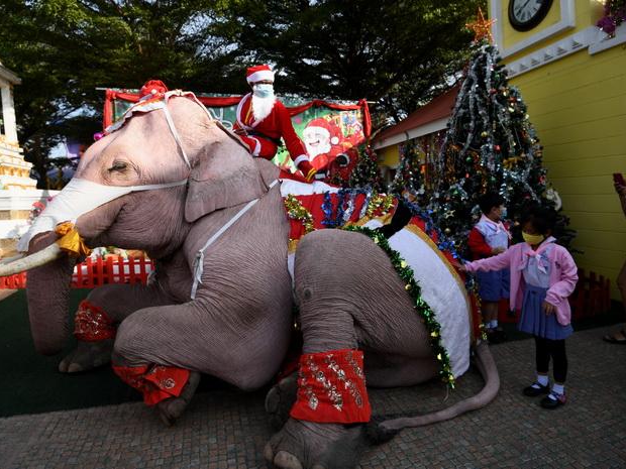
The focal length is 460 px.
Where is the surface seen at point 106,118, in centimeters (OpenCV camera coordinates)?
(-315, -177, 716)

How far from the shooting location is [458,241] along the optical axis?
490cm

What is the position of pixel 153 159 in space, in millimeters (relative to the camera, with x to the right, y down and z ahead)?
(-882, -415, 2596)

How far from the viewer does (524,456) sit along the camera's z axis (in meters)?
2.15

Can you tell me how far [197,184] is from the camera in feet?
8.62

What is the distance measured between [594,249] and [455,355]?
3.93 m

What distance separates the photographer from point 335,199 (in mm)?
2833

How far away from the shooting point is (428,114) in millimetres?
10452

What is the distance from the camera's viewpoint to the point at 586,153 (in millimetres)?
5500

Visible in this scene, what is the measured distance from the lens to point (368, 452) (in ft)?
7.20

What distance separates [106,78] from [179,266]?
12207 millimetres

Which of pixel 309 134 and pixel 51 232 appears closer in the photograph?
pixel 51 232

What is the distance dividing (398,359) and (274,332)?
742mm

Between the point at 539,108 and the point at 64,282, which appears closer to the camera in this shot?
the point at 64,282

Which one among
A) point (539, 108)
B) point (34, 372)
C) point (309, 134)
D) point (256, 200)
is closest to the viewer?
point (256, 200)

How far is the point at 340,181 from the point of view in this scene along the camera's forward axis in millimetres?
5852

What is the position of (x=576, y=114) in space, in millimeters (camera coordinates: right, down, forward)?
(3240, -1479, 5622)

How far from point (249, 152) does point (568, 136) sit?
15.1 feet

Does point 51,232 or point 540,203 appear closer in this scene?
point 51,232

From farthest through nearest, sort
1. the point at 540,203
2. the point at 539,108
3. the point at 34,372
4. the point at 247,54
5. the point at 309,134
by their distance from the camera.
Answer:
the point at 247,54, the point at 309,134, the point at 539,108, the point at 540,203, the point at 34,372

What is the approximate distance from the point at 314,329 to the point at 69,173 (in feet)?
80.9

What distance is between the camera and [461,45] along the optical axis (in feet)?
48.1

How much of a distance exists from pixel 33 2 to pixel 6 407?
13023 mm
